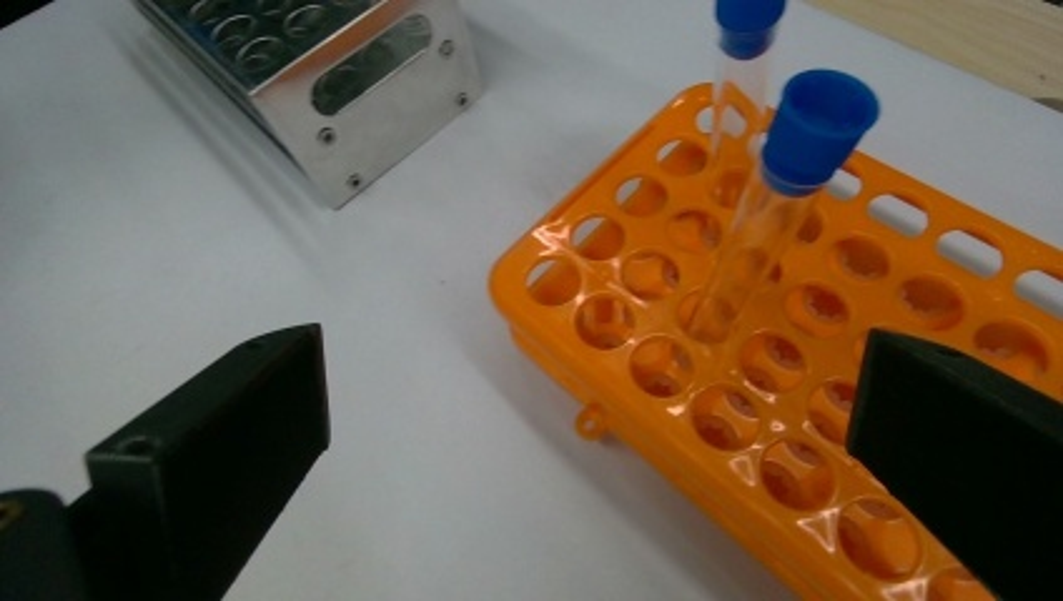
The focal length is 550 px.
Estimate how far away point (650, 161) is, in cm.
19.6
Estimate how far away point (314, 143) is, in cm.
24.0
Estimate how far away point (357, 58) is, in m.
0.235
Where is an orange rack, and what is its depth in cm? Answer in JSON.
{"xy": [906, 264], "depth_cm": 16.4}
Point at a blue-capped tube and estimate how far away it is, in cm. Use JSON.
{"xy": [828, 106], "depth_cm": 9.5}
